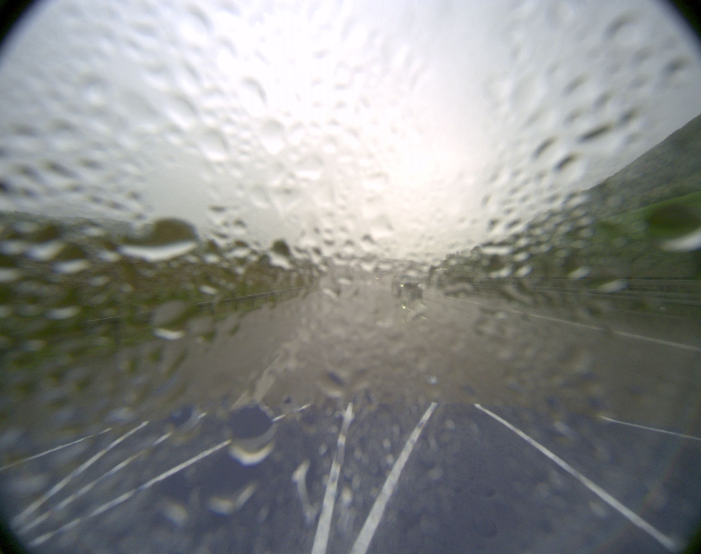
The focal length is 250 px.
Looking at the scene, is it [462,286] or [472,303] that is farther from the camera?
[462,286]

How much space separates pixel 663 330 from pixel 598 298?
2.27m

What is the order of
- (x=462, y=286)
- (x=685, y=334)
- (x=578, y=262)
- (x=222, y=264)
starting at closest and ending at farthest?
(x=685, y=334)
(x=462, y=286)
(x=222, y=264)
(x=578, y=262)

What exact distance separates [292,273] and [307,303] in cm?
3191

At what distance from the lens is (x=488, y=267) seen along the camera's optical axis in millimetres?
67054

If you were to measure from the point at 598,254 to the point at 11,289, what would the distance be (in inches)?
2029

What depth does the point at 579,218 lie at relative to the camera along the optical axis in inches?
1746

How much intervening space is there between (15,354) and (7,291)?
6674 millimetres

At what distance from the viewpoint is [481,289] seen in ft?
66.3

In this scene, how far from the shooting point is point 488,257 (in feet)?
230

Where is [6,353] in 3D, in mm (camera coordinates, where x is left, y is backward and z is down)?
(5861, -4178, 1245)

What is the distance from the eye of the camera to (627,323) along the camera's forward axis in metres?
9.06

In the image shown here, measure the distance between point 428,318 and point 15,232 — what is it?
771 inches

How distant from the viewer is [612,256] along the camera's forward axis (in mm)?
32483

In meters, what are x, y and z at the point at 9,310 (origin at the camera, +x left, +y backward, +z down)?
(10.28, -7.38, 0.91)

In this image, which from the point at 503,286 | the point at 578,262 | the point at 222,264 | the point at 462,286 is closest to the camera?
the point at 503,286

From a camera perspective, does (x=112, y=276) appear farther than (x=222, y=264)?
No

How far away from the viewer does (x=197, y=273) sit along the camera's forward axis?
750 inches

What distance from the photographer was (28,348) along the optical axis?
14.6ft

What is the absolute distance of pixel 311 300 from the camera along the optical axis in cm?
1834

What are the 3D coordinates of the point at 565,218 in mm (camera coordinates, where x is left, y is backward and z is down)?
(-40539, -46749, -11554)

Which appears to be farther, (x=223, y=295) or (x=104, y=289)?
(x=223, y=295)

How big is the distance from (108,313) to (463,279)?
24917 millimetres
